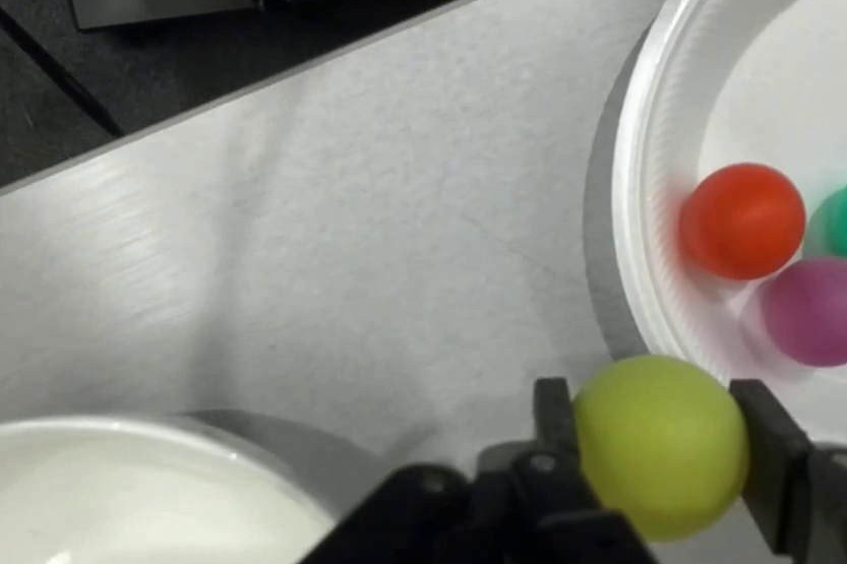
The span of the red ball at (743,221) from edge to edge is 4.4 centimetres.
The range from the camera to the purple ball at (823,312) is 24.3 centimetres.
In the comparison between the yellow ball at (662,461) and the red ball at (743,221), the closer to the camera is the yellow ball.
